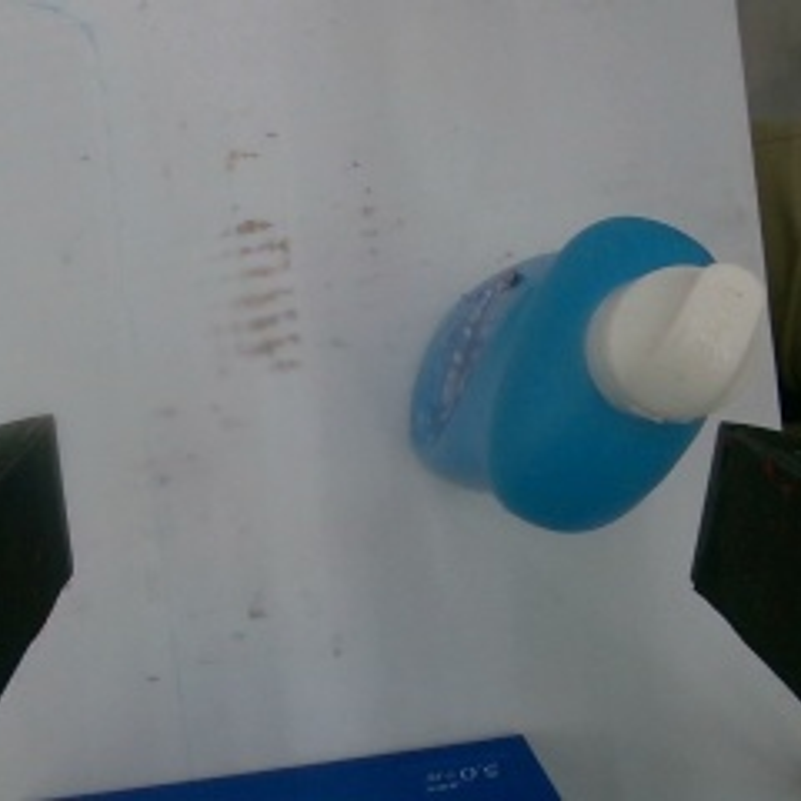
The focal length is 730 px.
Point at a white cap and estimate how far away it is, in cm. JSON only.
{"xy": [672, 328], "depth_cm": 15.1}
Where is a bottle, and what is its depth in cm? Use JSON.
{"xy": [589, 352], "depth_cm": 16.7}
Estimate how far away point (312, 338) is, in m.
0.349
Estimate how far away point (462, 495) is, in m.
0.354
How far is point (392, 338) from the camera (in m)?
0.354
